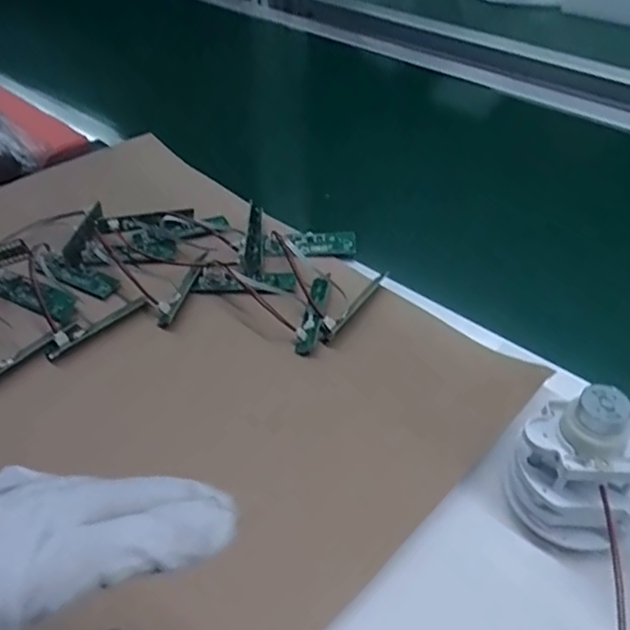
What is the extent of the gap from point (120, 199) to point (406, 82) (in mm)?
821

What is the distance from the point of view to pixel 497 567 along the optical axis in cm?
31.1

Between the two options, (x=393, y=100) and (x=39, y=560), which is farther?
(x=393, y=100)

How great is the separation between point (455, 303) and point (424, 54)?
24.18 inches

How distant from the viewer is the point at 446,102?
130.5cm

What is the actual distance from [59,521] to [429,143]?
129.1 cm

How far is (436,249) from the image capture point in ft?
4.751

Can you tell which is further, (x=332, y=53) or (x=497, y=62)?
(x=332, y=53)

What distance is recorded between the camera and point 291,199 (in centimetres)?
129.5

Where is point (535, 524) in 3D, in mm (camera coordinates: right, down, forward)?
(119, 113, 328)

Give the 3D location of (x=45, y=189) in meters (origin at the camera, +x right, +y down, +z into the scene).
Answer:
(-0.266, -0.124, 0.598)

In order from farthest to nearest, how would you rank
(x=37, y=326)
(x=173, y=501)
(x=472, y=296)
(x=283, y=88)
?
(x=472, y=296)
(x=283, y=88)
(x=37, y=326)
(x=173, y=501)

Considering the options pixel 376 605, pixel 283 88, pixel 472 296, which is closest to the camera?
pixel 376 605

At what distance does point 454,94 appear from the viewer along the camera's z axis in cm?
129.8

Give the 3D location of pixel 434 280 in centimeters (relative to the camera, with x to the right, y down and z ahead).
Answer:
(28.8, -8.4, 146.7)

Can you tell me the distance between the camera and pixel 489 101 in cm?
129.9

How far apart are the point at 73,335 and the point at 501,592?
0.319 m

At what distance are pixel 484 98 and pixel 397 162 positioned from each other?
0.724 feet

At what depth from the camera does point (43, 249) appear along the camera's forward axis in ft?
1.575

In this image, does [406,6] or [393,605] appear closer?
[393,605]

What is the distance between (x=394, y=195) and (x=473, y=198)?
0.182 meters

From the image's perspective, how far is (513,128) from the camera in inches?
51.39

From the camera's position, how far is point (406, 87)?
1.311 meters
